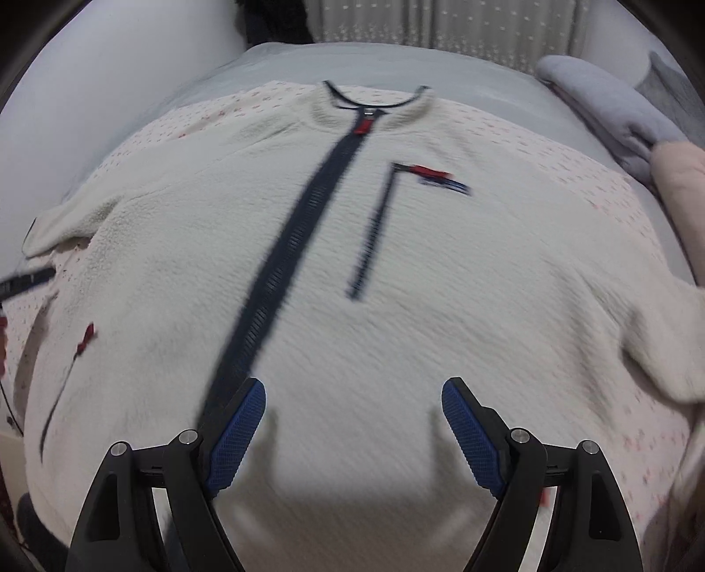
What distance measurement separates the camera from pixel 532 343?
0.499 ft

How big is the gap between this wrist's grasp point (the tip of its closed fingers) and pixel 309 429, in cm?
3.6

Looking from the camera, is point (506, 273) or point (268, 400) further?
point (506, 273)

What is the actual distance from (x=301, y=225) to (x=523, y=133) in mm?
429

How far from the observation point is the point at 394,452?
4.97 inches

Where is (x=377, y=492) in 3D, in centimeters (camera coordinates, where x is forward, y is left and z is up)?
(11.6, -1.3, -9.5)

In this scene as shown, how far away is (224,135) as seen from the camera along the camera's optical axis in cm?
30.0

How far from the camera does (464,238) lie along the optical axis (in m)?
0.195

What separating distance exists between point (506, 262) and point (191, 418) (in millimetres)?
242

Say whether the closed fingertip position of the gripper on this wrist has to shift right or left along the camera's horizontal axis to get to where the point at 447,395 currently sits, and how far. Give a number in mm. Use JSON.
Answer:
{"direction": "right", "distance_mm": 40}

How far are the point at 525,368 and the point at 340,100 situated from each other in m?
0.405

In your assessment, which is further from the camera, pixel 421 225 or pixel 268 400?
pixel 421 225

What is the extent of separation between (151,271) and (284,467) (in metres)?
0.194

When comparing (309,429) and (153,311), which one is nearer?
(309,429)

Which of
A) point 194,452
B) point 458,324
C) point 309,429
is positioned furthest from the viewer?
point 458,324

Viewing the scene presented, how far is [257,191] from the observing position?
23.4cm

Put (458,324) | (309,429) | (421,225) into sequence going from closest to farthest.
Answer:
(309,429)
(458,324)
(421,225)

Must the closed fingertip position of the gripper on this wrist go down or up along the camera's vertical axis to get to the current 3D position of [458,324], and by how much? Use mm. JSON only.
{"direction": "up", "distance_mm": 25}

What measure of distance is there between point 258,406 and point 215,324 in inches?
3.34

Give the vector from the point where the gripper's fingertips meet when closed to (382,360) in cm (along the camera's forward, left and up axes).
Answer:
(2.3, -1.7, 0.6)

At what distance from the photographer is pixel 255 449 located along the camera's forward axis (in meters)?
0.128

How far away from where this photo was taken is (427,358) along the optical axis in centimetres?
15.2

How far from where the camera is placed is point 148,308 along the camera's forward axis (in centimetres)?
17.2

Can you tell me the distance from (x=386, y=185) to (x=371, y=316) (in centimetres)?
13.4

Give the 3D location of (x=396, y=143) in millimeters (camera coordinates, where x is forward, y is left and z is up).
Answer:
(264, -50, 185)

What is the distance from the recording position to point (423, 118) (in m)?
0.278

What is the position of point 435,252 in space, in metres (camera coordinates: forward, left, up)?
(0.190, -0.062, 0.040)
